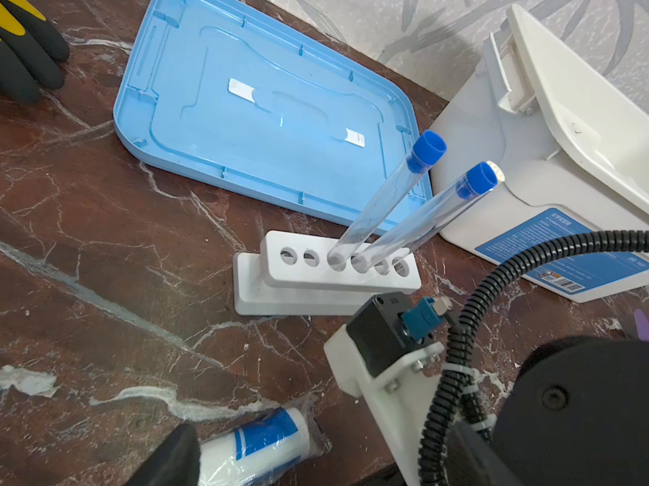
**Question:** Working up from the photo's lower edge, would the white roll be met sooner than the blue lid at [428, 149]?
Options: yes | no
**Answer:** yes

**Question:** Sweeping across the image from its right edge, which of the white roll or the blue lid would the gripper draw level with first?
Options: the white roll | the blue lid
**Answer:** the blue lid

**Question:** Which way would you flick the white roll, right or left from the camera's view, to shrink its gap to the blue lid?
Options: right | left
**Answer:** right

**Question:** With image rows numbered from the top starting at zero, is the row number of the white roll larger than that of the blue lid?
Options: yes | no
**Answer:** yes

